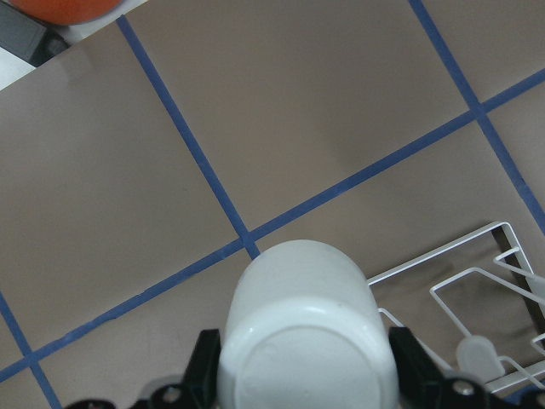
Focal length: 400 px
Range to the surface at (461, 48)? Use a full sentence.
From where the picture was taken, the surface at (461, 48) is about 34.9 cm away.

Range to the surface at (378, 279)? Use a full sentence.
From where the picture was taken, the surface at (378, 279) is about 35.1 cm away.

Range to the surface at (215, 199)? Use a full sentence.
From where the picture was taken, the surface at (215, 199) is about 36.3 cm away.

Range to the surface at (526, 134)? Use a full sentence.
From where the picture was taken, the surface at (526, 134) is about 34.6 cm away.

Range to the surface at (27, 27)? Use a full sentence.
From where the picture was taken, the surface at (27, 27) is about 41.9 cm away.

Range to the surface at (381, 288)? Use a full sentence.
From where the picture was taken, the surface at (381, 288) is about 35.4 cm away.

